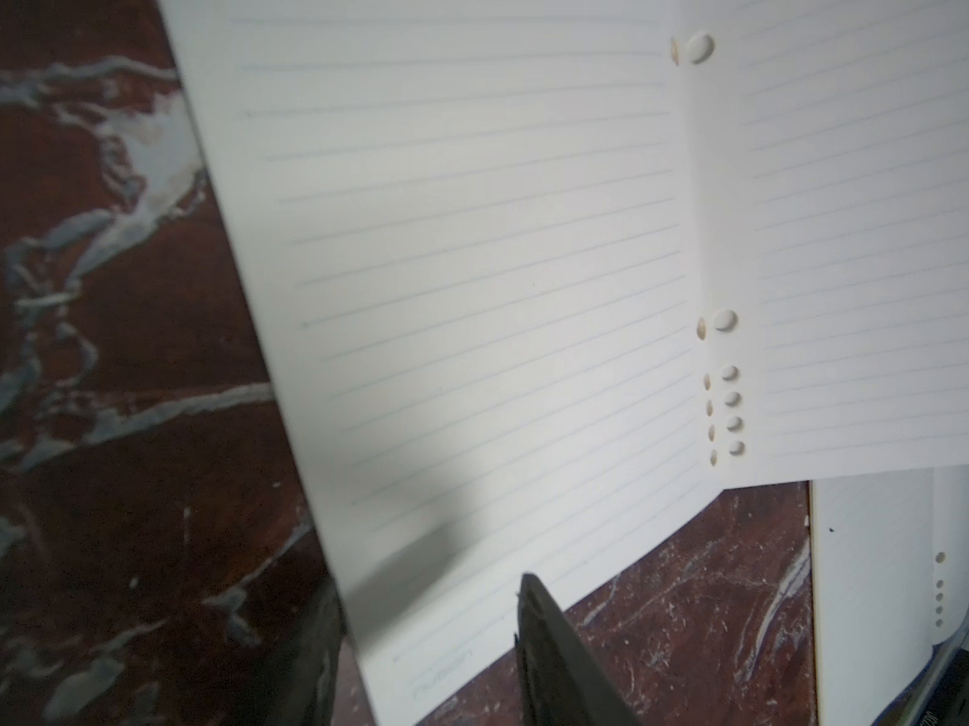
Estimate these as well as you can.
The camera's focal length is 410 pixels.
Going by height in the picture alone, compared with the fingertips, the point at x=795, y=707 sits lower.
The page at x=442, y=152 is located 9.9 centimetres from the end effector's fingertips.
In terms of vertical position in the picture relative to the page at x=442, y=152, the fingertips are further down.
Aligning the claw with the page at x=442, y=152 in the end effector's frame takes 0.4 centimetres right and 8.6 centimetres up.
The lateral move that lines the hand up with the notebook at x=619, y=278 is 6.1 centimetres right.
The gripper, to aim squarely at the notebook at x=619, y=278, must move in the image up.
